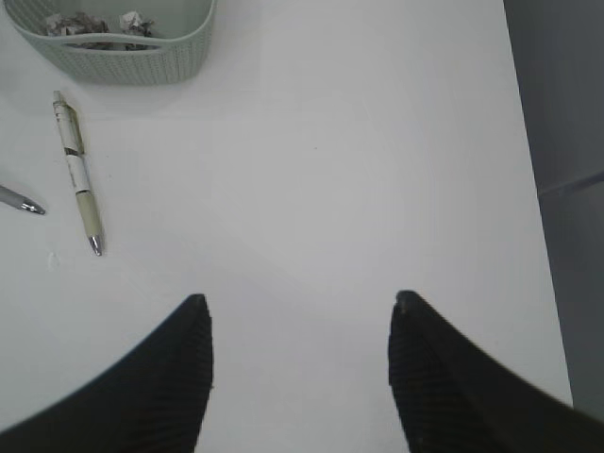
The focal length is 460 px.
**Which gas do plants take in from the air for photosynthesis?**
Plants take in carbon dioxide for photosynthesis.

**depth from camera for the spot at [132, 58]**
About 14.2 inches.

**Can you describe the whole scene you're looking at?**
I'm looking down at a pale, mostly bare tabletop, with two dark gripper fingers at the bottom of my view. On the left are a pen and the tip of another pen-like object, and at the top left is a grey-green container with some crumpled-looking items inside. The table's edge runs down the right side, with a grey area beyond it.

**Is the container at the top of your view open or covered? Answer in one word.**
Open

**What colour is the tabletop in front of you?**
The tabletop is white.

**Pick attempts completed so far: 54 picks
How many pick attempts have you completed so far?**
I have completed 54 picks so far.

